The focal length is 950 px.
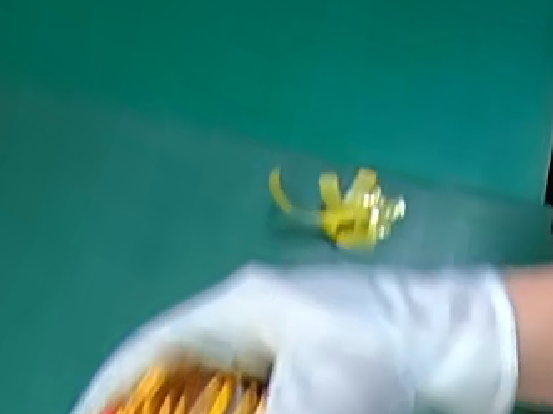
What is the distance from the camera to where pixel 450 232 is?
1.683ft

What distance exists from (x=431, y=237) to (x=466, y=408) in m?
0.17

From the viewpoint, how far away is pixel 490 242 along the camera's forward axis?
20.07 inches

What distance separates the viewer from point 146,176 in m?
0.54

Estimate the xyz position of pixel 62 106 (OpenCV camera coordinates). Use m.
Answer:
(-0.122, -0.058, 0.551)

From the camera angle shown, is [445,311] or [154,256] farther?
[154,256]

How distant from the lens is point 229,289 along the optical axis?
0.34 meters

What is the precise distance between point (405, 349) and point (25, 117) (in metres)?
0.31

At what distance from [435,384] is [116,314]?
251 mm

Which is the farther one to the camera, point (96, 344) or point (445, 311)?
point (96, 344)

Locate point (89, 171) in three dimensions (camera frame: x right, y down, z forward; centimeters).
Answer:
(-10.4, -2.0, 54.0)

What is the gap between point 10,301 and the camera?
1.784 feet

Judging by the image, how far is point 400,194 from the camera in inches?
20.28

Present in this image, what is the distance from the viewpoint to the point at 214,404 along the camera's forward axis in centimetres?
30.6

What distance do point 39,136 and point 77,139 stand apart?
0.073 feet

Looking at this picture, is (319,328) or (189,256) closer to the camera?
(319,328)

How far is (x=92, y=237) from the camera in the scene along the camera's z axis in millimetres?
538

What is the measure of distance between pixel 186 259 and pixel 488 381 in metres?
0.23

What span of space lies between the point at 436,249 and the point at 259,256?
0.10m

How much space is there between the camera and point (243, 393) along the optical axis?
31.1cm

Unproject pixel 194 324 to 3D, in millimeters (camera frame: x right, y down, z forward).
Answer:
(-28, 40, 330)
